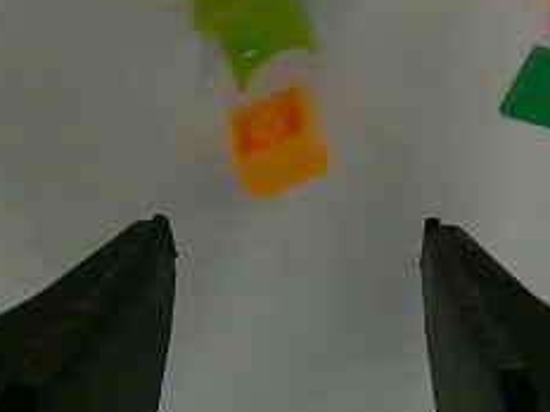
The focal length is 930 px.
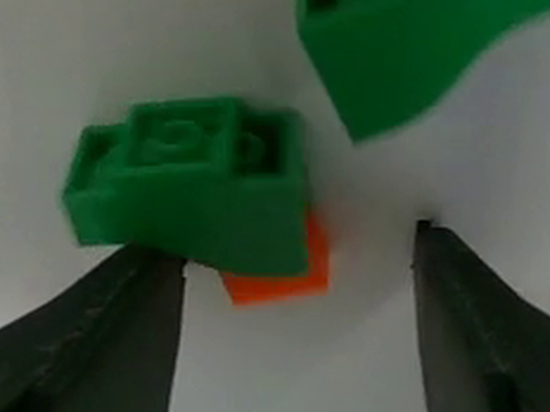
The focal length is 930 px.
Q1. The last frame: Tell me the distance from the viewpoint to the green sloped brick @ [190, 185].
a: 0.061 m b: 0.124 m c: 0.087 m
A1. b

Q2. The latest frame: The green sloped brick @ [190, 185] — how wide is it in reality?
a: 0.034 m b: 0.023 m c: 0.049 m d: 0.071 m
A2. b

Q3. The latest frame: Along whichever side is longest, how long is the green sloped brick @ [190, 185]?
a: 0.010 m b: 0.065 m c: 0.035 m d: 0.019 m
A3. c

